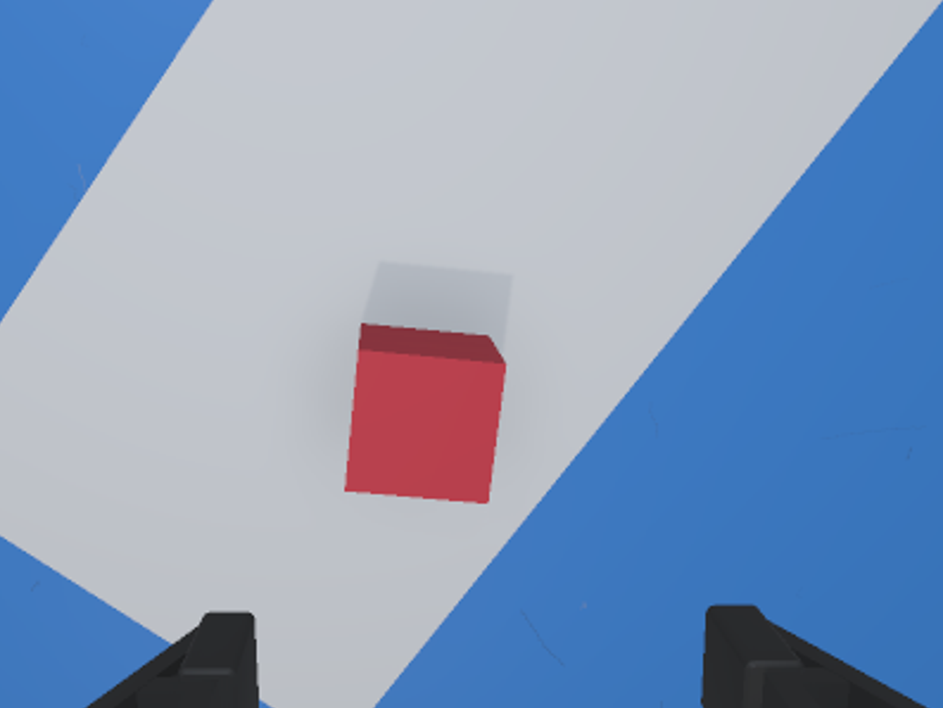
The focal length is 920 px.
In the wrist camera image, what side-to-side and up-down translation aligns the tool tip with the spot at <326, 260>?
1.7 inches left, then 1.1 inches up
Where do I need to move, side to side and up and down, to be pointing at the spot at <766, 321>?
5.8 inches right, then 0.1 inches up
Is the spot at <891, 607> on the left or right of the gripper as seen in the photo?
right
